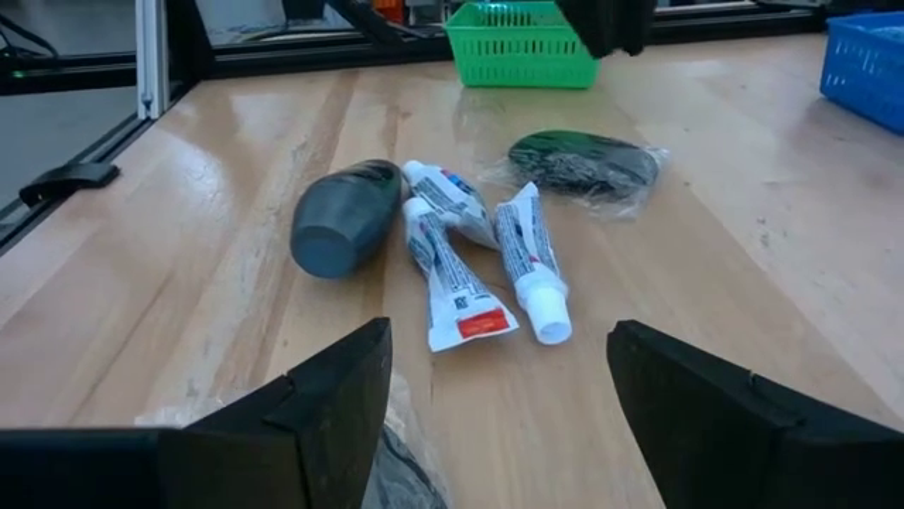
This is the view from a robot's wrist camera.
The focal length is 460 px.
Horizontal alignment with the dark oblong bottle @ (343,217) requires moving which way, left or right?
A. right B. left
B
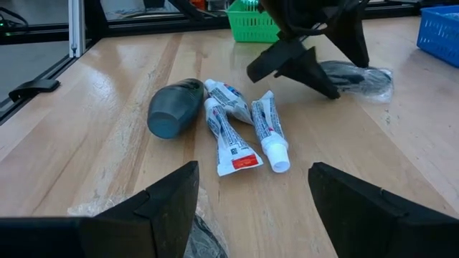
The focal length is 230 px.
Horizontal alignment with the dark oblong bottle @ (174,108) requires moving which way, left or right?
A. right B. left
B
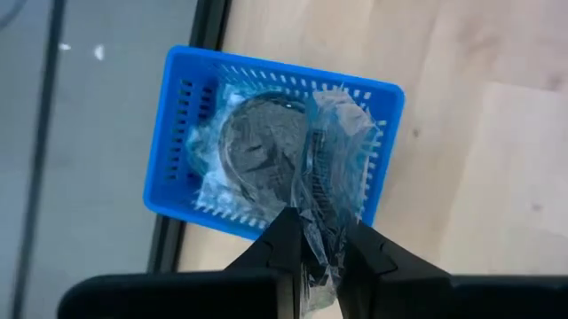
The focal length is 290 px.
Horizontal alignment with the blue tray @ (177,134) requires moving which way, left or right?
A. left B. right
A
